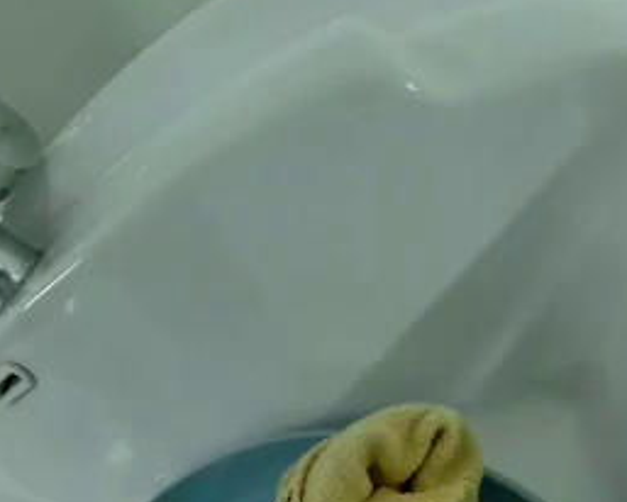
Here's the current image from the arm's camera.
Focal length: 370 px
Is the spot at pixel (394, 439) farther from the camera than the spot at pixel (381, 381)?
No.

Does the spot at pixel (45, 469) sit beyond the 43cm mark from the camera?
No.

closer to camera: the yellow cloth located at (381, 495) or the spot at pixel (215, 342)? Don't guess: give "N/A" if it isn't shown.
Going with the yellow cloth located at (381, 495).

